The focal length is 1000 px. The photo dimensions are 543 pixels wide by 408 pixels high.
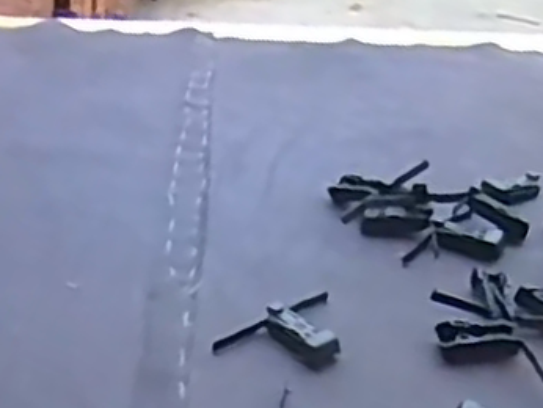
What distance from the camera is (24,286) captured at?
60.3 centimetres

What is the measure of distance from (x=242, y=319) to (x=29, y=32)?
18.73 inches

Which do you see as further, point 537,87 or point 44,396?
point 537,87

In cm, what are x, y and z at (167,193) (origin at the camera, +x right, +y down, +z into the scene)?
(-7.3, -0.7, 70.3)

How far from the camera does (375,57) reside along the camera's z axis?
3.119 ft

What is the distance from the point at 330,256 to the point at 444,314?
9.2 centimetres

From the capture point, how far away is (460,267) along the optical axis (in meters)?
0.64

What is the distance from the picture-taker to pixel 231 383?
21.09 inches

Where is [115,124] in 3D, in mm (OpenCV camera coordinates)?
(-123, -62, 786)

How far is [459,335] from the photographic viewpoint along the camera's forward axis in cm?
56.3

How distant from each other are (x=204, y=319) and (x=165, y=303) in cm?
2.8

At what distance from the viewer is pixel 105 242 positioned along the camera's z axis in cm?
64.4

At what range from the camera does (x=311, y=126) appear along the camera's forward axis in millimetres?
816

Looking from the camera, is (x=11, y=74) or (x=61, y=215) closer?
(x=61, y=215)

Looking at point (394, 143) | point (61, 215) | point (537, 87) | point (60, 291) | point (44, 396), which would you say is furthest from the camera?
point (537, 87)

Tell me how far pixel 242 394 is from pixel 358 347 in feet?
0.26

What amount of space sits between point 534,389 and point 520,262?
0.410 ft

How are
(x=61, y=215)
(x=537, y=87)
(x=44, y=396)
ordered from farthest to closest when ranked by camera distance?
(x=537, y=87) > (x=61, y=215) > (x=44, y=396)

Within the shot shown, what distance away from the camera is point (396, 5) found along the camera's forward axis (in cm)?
222.8

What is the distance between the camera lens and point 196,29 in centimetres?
96.6

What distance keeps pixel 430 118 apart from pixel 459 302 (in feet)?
0.92

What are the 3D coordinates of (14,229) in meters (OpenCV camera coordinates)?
(-0.167, 0.017, 0.650)
